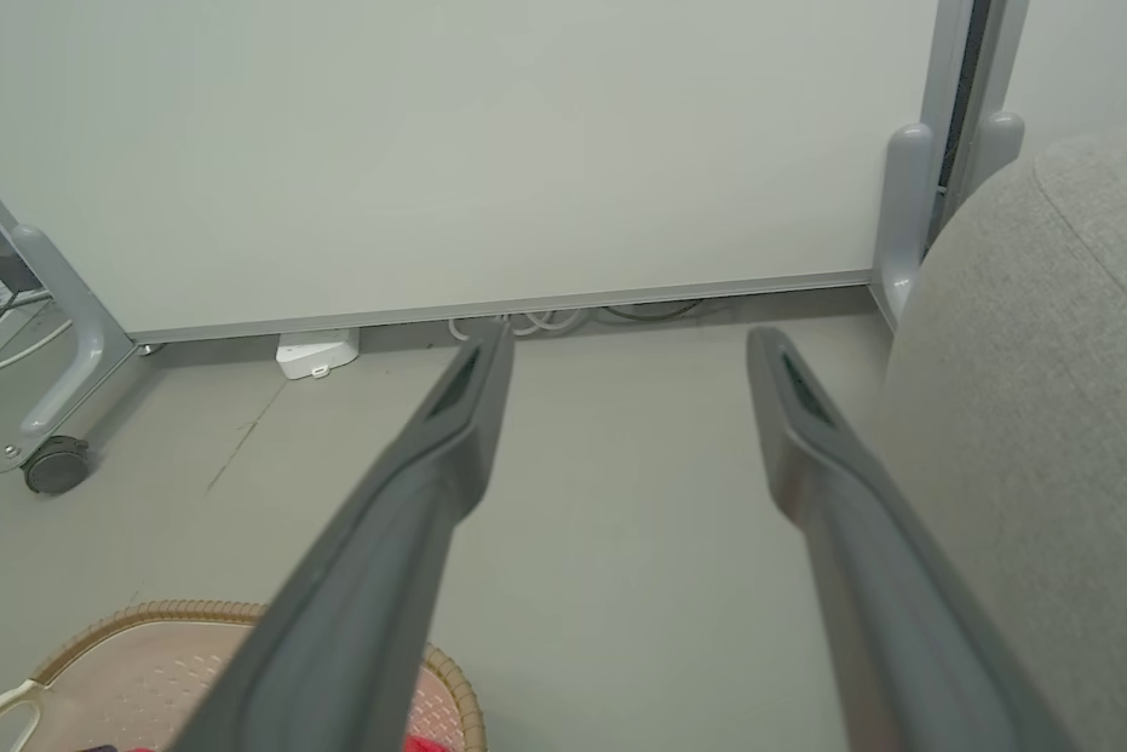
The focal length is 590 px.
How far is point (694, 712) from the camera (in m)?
0.412
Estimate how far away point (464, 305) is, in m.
0.692
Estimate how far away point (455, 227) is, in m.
0.624
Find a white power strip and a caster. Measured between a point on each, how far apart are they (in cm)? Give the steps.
White power strip: pixel (314, 352), depth ≈ 73.7 cm
Caster: pixel (57, 466), depth ≈ 63.2 cm
Difference in the image plane ≈ 27.0 cm
Depth difference = 73.7 - 63.2 = 10.5 cm
Total distance = √(difference in the image plane² + depth difference²) = √(27.0² + 10.5²) = 29.0 cm
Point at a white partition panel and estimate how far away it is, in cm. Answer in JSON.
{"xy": [408, 98], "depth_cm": 53.8}
